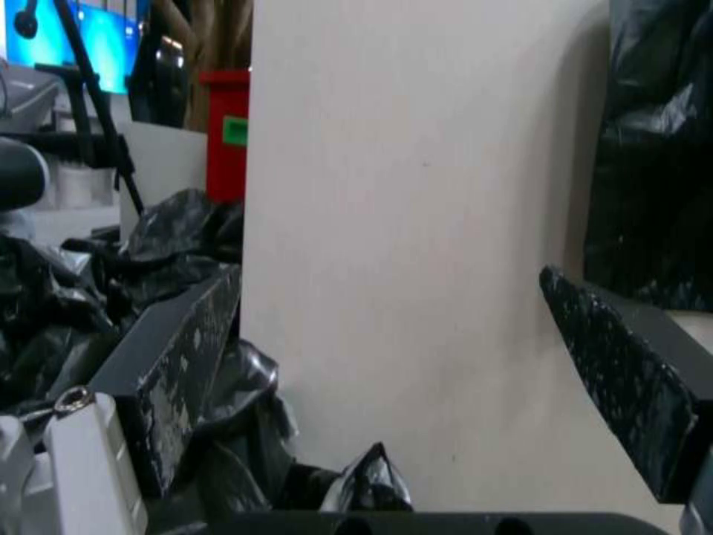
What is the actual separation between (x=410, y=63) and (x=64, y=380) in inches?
19.35

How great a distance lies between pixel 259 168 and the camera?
1.844 ft

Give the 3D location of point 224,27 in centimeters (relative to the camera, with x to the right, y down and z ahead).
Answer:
(-33.5, -46.6, 93.2)

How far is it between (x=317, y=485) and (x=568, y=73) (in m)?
0.546

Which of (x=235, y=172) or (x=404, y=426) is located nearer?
(x=404, y=426)

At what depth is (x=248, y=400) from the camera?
436mm

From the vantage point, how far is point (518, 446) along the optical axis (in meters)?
0.528

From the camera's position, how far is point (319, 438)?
0.601 metres

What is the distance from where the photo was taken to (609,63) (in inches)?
16.21

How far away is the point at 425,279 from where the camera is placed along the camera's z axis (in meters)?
0.527

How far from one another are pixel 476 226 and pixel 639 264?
0.646ft

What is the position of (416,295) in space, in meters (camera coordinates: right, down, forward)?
(0.091, 0.030, 0.533)

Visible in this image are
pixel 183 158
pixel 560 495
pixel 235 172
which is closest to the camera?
pixel 560 495

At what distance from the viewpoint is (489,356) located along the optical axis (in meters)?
0.520

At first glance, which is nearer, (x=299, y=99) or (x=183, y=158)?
(x=299, y=99)

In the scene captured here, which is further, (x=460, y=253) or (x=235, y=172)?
(x=235, y=172)

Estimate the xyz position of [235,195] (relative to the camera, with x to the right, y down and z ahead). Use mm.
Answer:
(-236, -108, 722)

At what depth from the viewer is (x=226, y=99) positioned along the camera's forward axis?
710 millimetres

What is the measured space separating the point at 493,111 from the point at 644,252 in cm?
22.5

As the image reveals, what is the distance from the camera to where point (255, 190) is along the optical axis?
1.866ft

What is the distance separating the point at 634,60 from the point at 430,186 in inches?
9.94

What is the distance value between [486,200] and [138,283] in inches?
21.00

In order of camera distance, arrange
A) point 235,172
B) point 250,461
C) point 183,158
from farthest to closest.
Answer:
point 183,158, point 235,172, point 250,461
